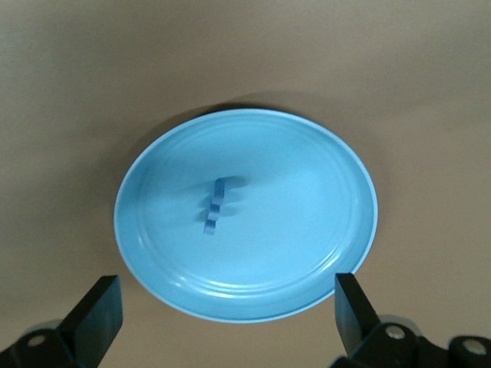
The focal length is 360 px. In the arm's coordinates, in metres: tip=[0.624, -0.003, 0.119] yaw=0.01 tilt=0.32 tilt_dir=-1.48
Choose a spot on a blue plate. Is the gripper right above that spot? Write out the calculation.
Blue plate: pixel (244, 209)
Going straight down, the gripper lands at: (232, 161)
Error right in the picture ≈ 0.008 m
Error up in the picture ≈ -0.043 m
Picture right, in the arm's axes = (cos(yaw), sin(yaw)) = (cos(0.01), sin(0.01)) = (1.000, 0.010)
Picture up, in the arm's axes = (-sin(yaw), cos(yaw)) = (-0.010, 1.000)
Move = error right · picture right + error up · picture up = 0.008 · (1.000, 0.010) + (-0.043) · (-0.010, 1.000) = (0.008, -0.043) m
Target = tip + move = (0.624, -0.003) + (0.008, -0.043) = (0.632, -0.046) m
Distance to move = √(0.008² + (-0.043)²) = 0.044 m
Lined up (within 0.02 m)? 0.044 ≥ 0.02, so no
